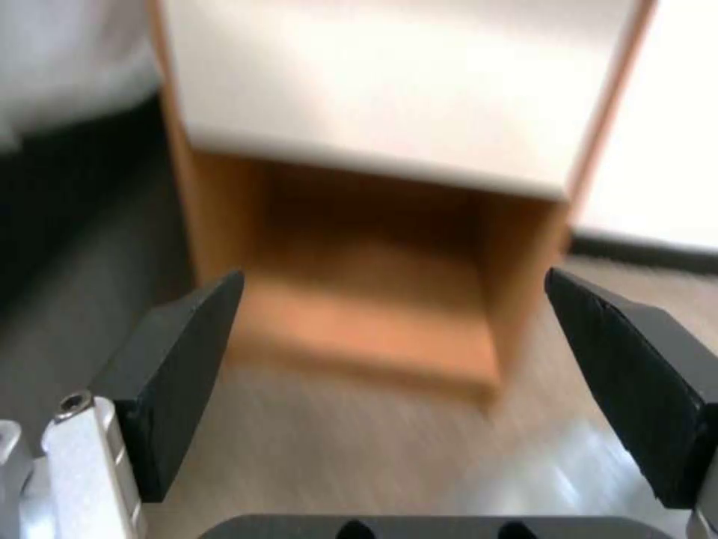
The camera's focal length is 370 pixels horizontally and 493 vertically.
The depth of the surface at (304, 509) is 43 centimetres.
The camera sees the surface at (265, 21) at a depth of 29 centimetres.
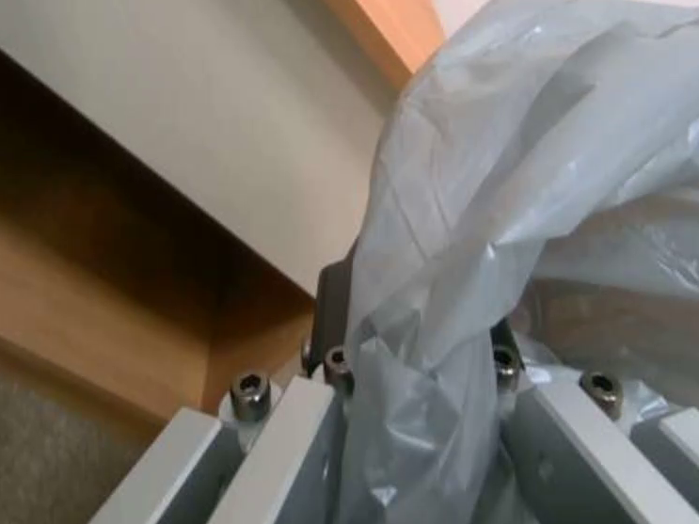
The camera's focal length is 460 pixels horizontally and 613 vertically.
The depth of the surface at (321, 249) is 35 centimetres.
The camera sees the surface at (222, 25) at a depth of 26 centimetres.
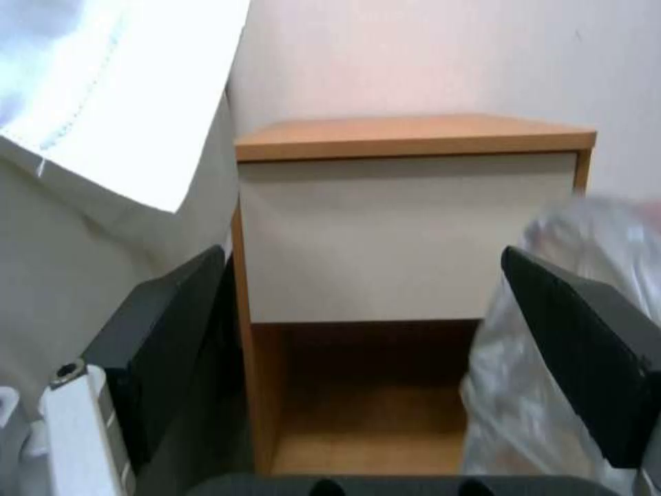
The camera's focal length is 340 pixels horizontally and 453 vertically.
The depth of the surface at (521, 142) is 33 centimetres.
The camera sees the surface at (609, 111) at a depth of 63 centimetres.
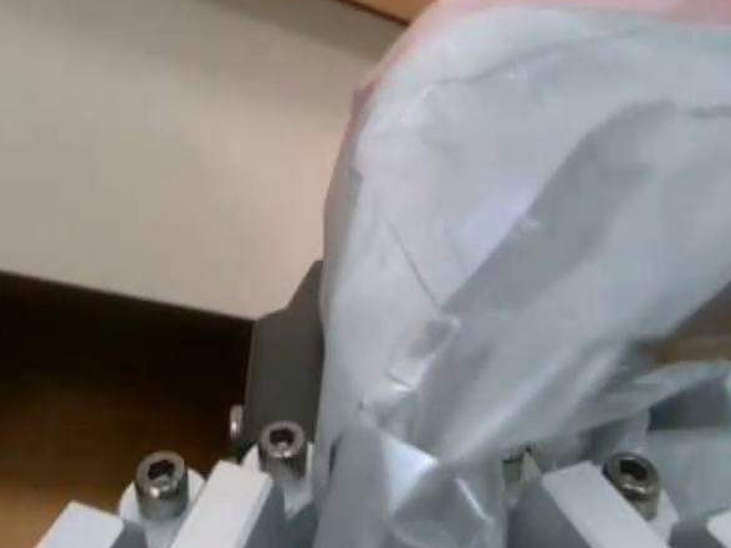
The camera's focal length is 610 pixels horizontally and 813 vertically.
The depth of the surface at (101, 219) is 30 centimetres.
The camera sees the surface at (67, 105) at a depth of 28 centimetres.
